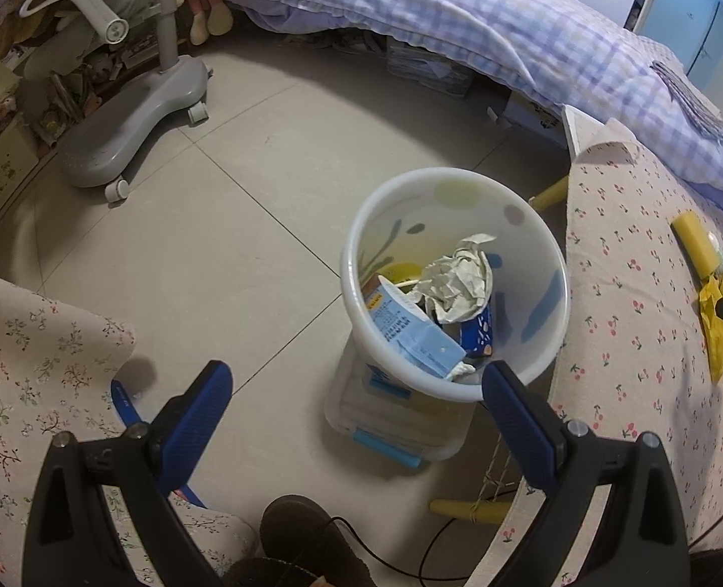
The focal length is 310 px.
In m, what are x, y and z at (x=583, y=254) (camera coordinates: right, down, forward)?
(0.199, -0.032, 0.223)

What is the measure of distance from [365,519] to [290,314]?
0.37 metres

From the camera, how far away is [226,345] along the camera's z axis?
488mm

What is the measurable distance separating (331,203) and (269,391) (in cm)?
37.7

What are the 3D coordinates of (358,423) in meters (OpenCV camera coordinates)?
(-0.003, 0.152, 0.341)

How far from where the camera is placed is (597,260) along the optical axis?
218mm

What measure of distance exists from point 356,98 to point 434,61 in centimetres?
26.6

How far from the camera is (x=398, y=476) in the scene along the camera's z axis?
426 millimetres

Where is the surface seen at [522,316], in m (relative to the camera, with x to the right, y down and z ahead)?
(0.154, 0.023, 0.269)

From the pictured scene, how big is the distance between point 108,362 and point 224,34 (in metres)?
1.42

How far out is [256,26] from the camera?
917 mm

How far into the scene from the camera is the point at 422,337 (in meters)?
0.20

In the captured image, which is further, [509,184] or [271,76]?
[271,76]

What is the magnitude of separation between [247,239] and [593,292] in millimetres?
559

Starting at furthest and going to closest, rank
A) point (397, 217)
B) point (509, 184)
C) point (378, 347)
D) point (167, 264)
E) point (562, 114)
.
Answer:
point (509, 184) → point (167, 264) → point (562, 114) → point (397, 217) → point (378, 347)

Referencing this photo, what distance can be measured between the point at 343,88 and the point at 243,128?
1.044 ft

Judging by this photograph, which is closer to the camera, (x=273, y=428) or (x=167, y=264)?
(x=273, y=428)

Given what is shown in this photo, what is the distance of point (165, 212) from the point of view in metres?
0.58

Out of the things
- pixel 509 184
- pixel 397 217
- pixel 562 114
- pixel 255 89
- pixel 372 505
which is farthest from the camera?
pixel 255 89

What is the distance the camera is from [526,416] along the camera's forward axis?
0.250 ft

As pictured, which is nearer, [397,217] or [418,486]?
[397,217]

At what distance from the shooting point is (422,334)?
8.09 inches

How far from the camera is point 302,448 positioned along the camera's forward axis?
436 millimetres
